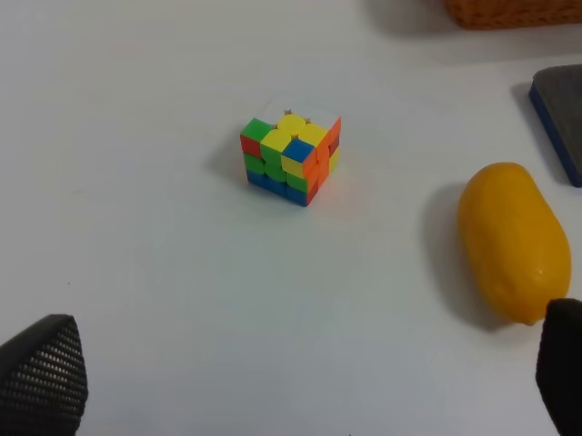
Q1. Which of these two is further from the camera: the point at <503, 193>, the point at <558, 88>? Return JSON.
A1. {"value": "point at <558, 88>"}

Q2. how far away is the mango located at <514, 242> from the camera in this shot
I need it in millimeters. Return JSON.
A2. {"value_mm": 258}

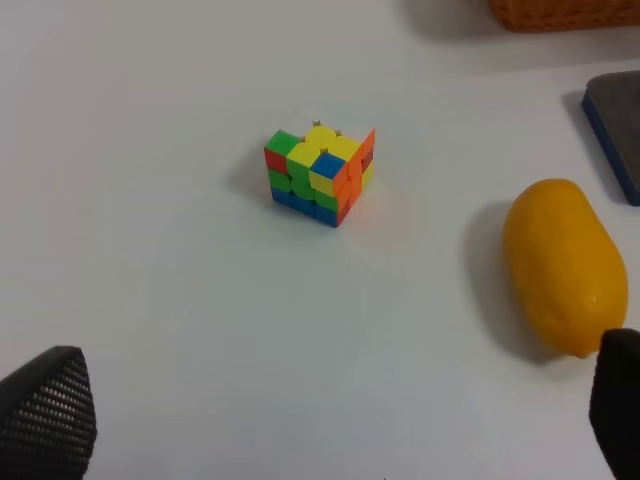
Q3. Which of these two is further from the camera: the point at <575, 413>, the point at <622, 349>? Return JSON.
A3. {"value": "point at <575, 413>"}

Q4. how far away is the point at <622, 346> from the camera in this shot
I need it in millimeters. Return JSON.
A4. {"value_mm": 107}

